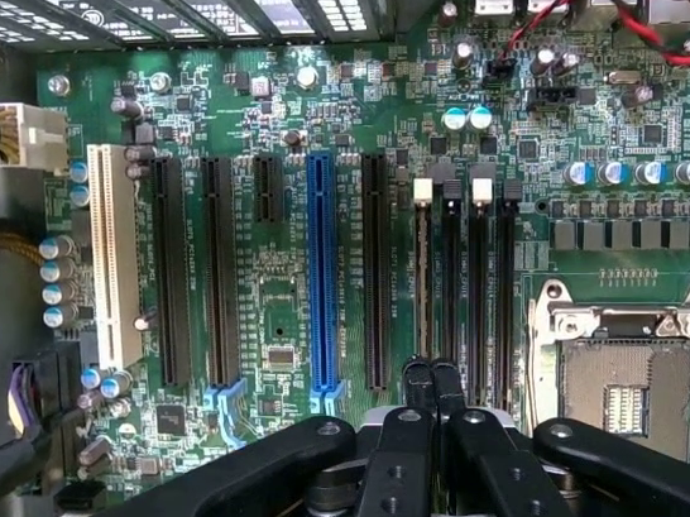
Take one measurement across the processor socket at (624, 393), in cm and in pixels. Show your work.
Real span ≈ 5.0 cm
Edge pixels: (559, 386), (688, 400)
Apparent span = √((688 - 559)² + (400 - 386)²) = 130 px
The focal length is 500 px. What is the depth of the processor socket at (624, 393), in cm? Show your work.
Depth = focal length × real span / apparent span = 500 × 5.0 / 130 = 19.2 cm
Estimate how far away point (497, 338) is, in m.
0.19
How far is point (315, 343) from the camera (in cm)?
19.1
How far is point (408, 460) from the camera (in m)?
0.09
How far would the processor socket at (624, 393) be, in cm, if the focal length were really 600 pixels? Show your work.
Depth = focal length × real span / apparent span = 600 × 5.0 / 130 = 23.1 cm
